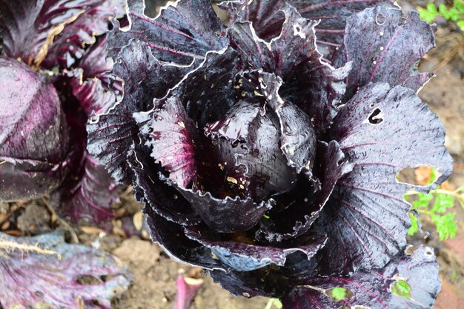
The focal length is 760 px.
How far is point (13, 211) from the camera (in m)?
0.961
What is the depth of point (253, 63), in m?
0.712
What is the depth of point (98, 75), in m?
0.846
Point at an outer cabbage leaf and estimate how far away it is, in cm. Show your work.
Location: (373, 176)
Opposite edges: (348, 273), (404, 87)
Size in the image = √((404 − 348)² + (273 − 87)²) = 194 px
True size ≈ 17.3 cm
Depth = focal length × true size / size in the image = 760 × 17.3 / 194 = 67.8 cm
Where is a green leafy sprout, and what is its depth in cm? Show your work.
Location: (436, 209)
Opposite edges: (405, 199), (455, 215)
Size in the image = √((455 − 405)² + (215 − 199)²) = 52 px
True size ≈ 6.0 cm
Depth = focal length × true size / size in the image = 760 × 6.0 / 52 = 87.7 cm
